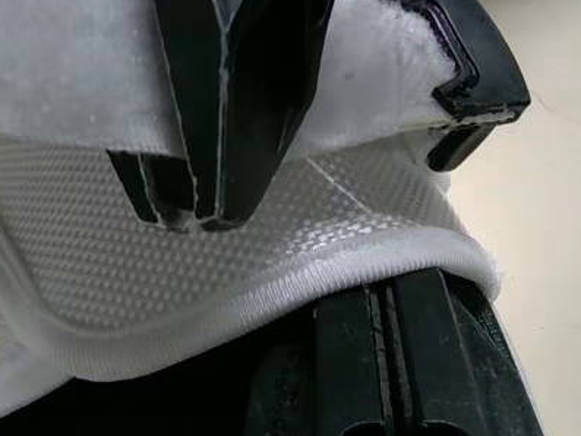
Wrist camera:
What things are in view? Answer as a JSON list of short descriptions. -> ["white woven fabric with a rounded edge trim", "fuzzy white fabric", "black gripper parts", "pale plain surface"]
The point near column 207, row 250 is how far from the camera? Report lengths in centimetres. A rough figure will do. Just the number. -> 8
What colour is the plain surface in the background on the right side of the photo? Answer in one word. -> Cream
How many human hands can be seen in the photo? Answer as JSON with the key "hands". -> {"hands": 0}
